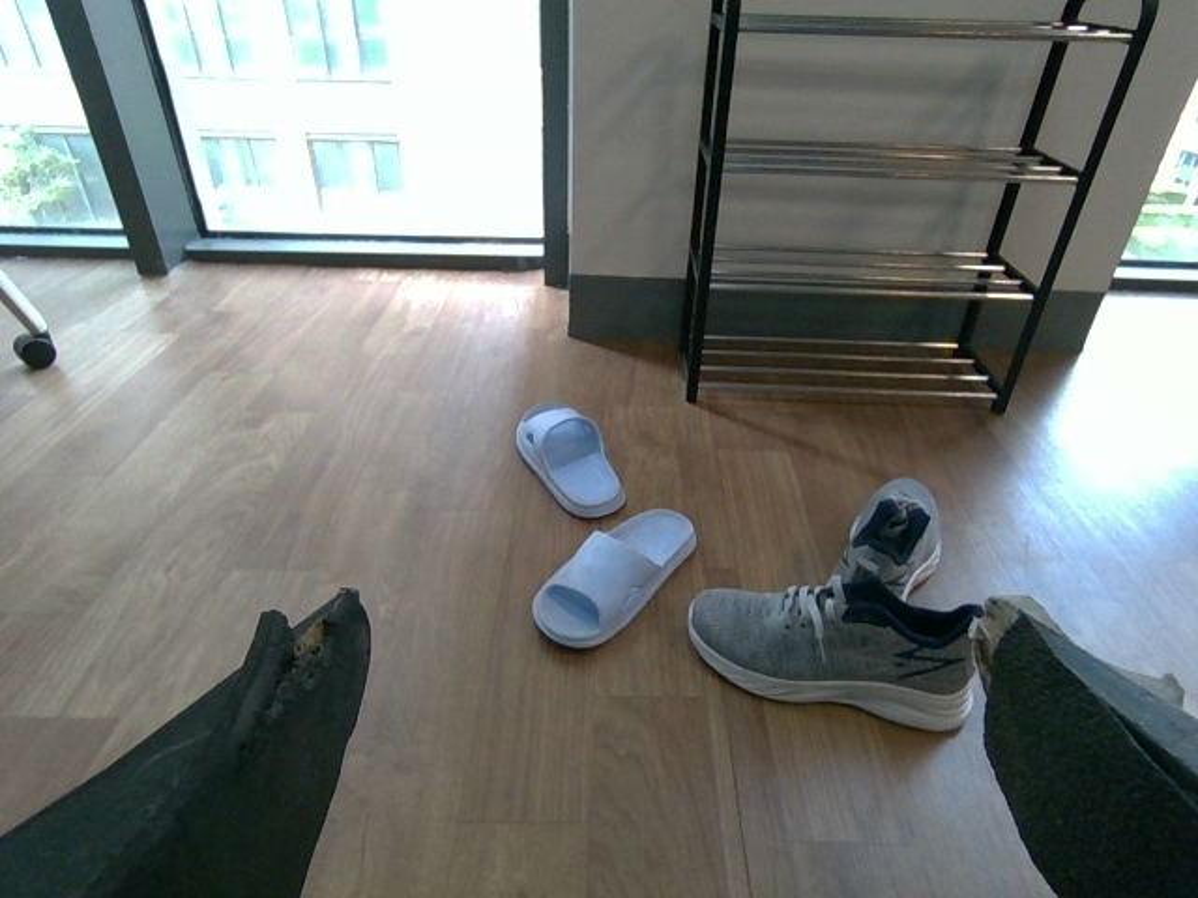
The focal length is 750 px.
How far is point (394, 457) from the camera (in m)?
1.082
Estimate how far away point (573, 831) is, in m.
0.628
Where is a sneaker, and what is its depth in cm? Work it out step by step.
Pixel: (847, 644)
Endpoints: (821, 701), (845, 584)
Apparent span = √((845 − 821)² + (701 − 584)²) = 119 px
Physical span ≈ 11.3 cm
Depth = focal length × physical span / apparent span = 750 × 11.3 / 119 = 71.2 cm
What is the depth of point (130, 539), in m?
0.919
